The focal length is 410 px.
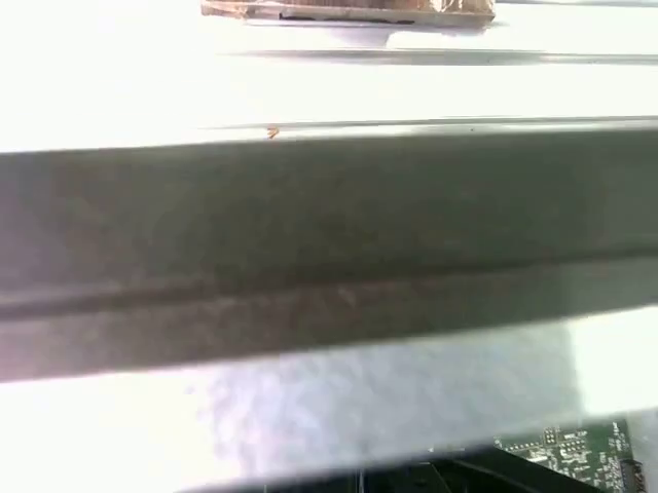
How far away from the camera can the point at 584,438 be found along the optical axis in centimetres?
18.6

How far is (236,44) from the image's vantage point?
211 mm

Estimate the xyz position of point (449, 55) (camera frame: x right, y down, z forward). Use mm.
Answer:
(69, -111, 229)

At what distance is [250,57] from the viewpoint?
0.699 ft

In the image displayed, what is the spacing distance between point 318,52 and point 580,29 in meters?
0.17

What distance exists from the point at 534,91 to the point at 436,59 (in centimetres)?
6.1

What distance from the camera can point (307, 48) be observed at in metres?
0.22

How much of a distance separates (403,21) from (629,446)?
24.4 cm

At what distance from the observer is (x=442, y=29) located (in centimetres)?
22.8

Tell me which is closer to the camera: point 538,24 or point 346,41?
point 346,41

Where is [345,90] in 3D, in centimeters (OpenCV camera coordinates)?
(1.0, -8.7, 22.0)

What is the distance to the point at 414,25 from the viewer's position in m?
0.23

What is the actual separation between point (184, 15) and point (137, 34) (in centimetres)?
2.6

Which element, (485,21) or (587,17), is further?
(587,17)

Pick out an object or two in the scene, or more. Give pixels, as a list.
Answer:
- case wall [329, 257]

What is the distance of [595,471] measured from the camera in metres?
0.18

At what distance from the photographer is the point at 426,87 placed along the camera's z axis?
22.6cm
